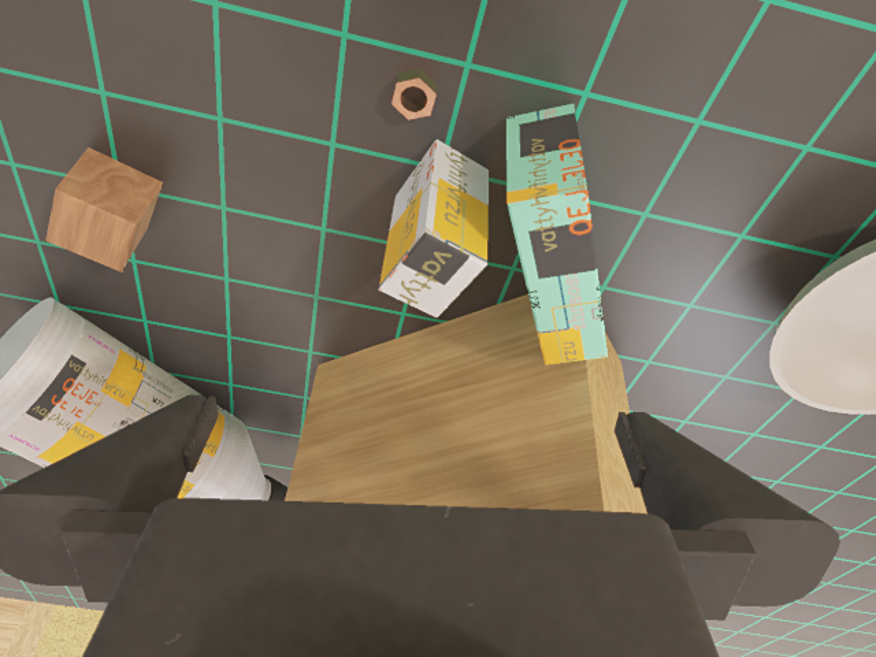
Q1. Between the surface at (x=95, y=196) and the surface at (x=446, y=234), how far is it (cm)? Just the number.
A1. 13

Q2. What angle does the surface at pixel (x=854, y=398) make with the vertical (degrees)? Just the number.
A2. 28

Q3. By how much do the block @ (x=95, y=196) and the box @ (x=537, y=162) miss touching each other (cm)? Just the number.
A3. 13

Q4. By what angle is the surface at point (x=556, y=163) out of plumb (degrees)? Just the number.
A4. 0

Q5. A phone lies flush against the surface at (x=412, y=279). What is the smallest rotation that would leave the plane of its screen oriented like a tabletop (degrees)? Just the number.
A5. 0

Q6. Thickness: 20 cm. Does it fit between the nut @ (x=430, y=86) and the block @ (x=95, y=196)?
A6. nope

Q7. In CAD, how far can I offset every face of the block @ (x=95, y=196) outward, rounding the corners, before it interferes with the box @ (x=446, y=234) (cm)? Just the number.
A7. 9

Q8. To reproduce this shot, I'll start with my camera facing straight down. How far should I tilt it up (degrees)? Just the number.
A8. 48

